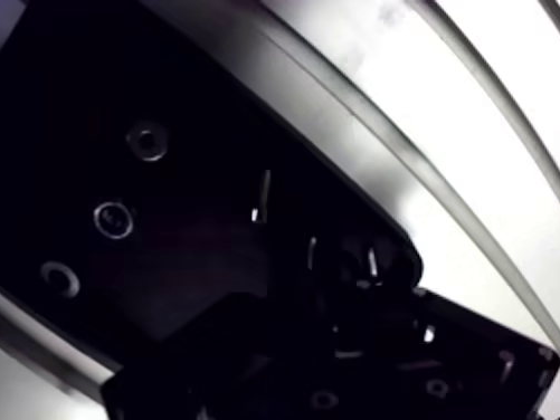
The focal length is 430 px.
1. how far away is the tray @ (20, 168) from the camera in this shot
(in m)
0.17 m
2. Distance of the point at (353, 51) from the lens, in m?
0.16 m
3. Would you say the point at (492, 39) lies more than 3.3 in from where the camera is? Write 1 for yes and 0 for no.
1
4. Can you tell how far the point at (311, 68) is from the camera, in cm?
17 cm
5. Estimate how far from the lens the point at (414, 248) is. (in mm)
185 mm
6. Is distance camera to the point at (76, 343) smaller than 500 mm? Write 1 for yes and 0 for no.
1
